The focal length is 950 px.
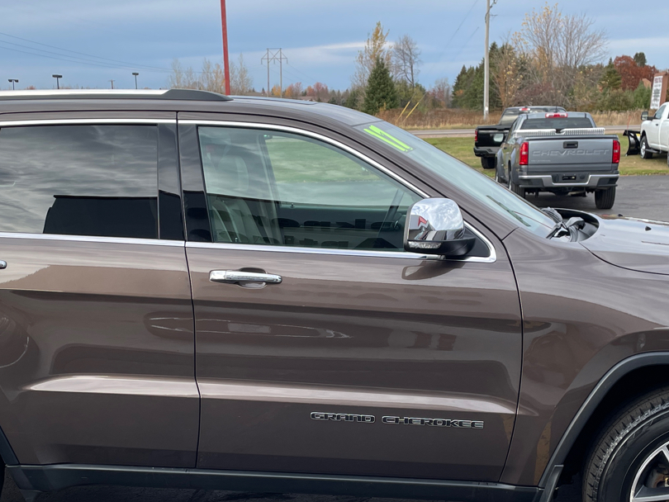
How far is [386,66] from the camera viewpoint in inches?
2859

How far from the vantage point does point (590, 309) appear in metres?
3.45

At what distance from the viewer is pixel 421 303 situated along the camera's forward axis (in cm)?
346

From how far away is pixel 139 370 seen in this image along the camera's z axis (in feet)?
11.7

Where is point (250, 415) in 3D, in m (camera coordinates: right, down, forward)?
(-0.32, 0.62, 3.55)

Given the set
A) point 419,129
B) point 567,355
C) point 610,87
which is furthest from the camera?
point 610,87

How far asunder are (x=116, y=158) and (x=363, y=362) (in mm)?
1249

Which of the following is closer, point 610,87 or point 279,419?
point 279,419

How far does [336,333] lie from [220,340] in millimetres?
434

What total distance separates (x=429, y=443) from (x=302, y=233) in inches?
36.2

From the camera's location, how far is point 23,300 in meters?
3.57

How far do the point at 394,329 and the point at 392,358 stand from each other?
0.36 ft

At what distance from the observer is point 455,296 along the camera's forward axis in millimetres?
3466

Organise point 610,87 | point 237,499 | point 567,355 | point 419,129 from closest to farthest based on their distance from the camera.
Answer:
point 567,355, point 237,499, point 419,129, point 610,87

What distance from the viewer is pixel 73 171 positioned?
373 centimetres

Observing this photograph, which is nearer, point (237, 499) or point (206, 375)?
point (206, 375)

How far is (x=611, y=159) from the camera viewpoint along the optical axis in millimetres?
17405

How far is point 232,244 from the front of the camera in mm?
3594

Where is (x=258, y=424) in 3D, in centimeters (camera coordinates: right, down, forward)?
(-29, 66, 355)

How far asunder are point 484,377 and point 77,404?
5.07 feet

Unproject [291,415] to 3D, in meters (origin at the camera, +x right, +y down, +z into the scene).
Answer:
(-0.16, 0.62, 3.53)

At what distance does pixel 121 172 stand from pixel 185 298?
58cm
